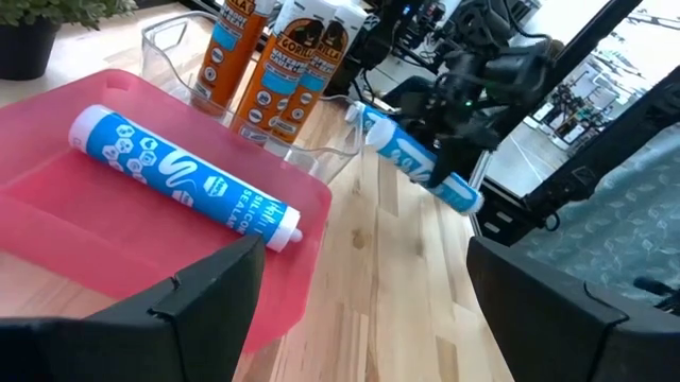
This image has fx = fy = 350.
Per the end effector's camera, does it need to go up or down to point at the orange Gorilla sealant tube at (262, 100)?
Up.
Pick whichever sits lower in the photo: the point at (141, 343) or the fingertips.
The point at (141, 343).
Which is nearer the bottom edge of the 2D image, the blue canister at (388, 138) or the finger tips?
The finger tips.
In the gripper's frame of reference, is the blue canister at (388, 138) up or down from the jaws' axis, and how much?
1.5 in down.
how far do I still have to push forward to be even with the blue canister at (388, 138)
15.7 in.
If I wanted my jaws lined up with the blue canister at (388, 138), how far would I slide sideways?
2.2 in to the right.
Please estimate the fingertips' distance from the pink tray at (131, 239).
10.7 in.
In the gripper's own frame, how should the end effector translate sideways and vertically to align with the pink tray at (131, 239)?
7.7 in to the left, 3.3 in down.
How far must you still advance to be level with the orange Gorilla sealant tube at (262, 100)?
11.9 in.
